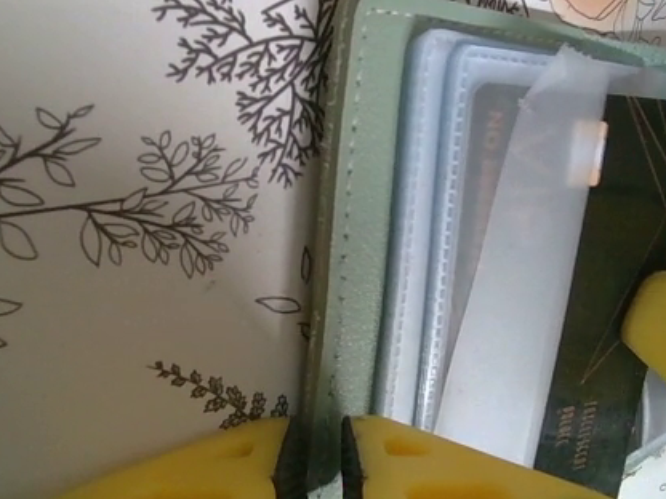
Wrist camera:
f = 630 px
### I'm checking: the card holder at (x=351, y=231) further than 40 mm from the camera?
Yes

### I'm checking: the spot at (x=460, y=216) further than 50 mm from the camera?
Yes

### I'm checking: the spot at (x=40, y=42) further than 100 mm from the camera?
No

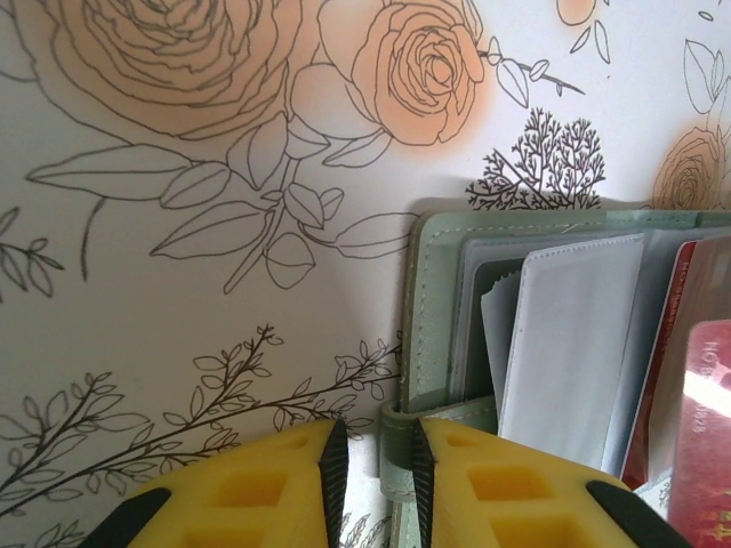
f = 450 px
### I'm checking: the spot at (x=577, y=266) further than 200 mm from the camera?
No

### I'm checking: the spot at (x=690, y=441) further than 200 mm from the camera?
No

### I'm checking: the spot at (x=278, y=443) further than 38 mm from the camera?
Yes

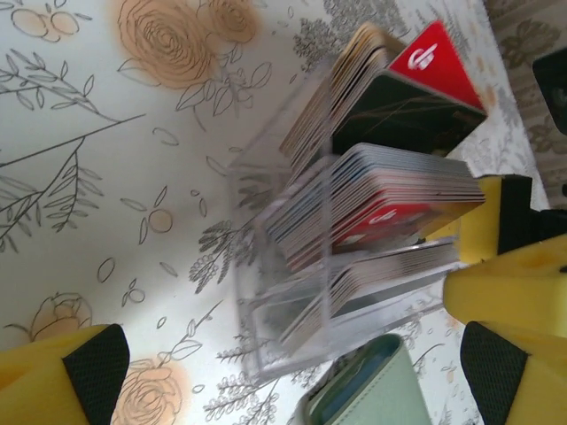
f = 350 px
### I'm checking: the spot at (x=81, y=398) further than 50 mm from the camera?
Yes

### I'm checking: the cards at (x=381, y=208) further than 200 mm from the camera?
No

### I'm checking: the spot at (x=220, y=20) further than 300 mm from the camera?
No

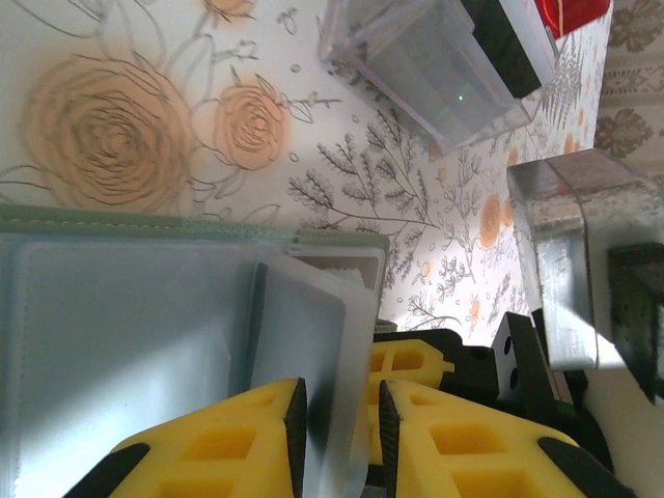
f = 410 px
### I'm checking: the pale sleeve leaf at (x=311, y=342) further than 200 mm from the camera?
No

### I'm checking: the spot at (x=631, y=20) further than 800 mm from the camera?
No

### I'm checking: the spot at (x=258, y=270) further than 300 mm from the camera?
No

